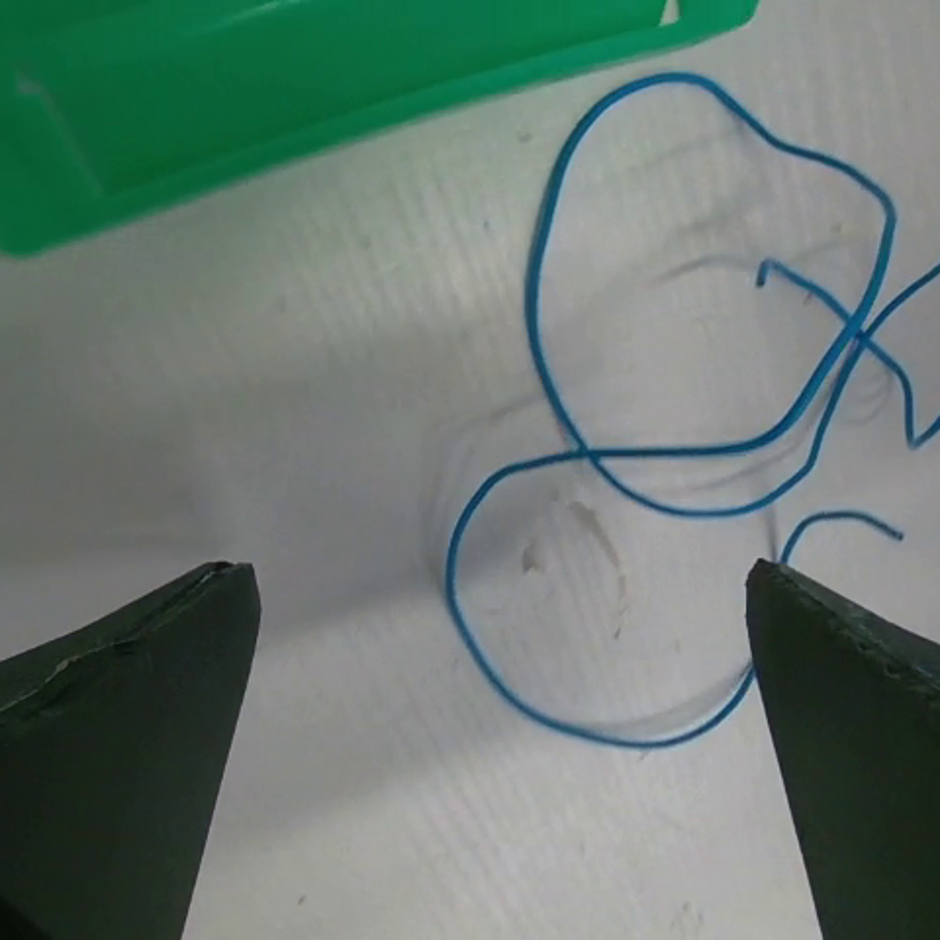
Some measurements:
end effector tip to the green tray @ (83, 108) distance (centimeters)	9
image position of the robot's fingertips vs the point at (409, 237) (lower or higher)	lower
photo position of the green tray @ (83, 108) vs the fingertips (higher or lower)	higher
